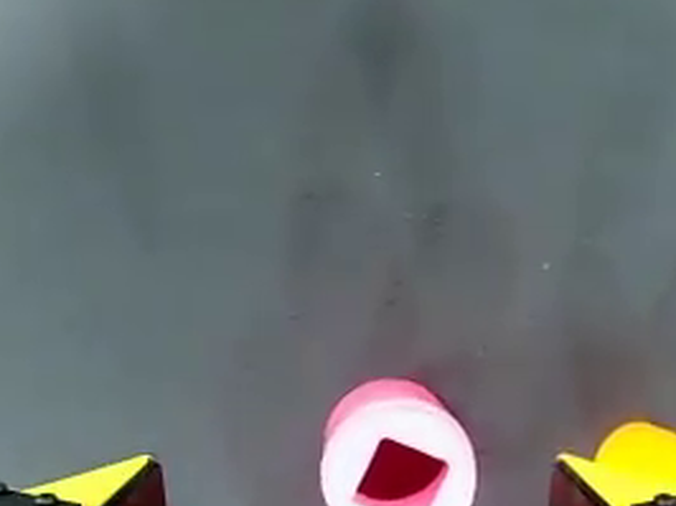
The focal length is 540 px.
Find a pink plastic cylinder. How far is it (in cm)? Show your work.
Pixel: (397, 458)
Opposite edges: (321, 465), (473, 465)
Size in pixels = 473 - 321 = 152 px
Actual size ≈ 3.3 cm
Depth = focal length × actual size / size in pixels = 540 × 3.3 / 152 = 11.7 cm
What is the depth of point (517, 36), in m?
0.181
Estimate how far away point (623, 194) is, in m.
0.173
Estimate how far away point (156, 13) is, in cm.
18.2
